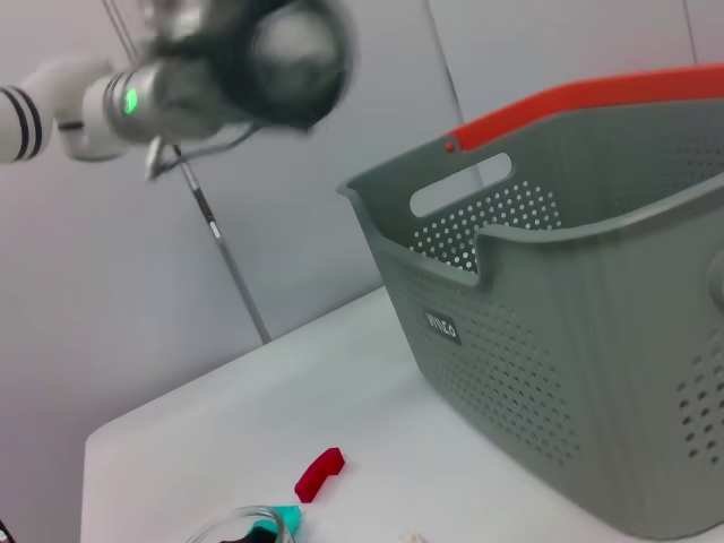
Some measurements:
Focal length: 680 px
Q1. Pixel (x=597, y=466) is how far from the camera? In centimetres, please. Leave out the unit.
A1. 38.0

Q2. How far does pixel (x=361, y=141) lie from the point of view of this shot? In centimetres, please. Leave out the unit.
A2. 89.2

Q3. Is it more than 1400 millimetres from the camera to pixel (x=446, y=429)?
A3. no

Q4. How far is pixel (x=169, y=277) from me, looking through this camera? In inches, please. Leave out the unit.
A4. 33.5

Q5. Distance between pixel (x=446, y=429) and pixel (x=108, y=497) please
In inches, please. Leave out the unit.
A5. 13.7

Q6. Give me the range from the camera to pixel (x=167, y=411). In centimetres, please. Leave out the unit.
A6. 80.8

